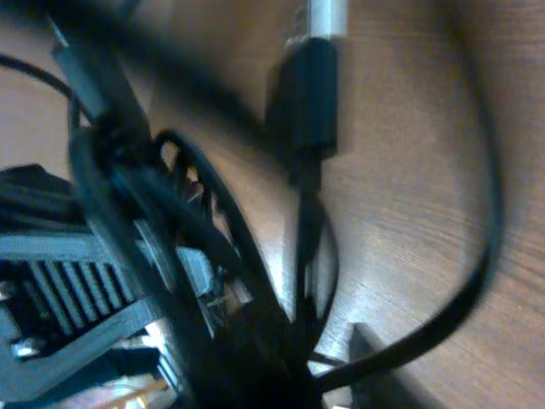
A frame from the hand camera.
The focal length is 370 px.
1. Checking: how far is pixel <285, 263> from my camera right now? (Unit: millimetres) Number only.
460
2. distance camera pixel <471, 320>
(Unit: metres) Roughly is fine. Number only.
0.28
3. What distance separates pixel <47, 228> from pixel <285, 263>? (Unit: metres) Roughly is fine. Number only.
0.36
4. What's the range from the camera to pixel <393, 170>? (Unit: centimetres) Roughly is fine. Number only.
35
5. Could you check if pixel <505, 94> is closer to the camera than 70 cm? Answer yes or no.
Yes.
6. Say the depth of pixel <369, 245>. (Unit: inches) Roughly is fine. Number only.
14
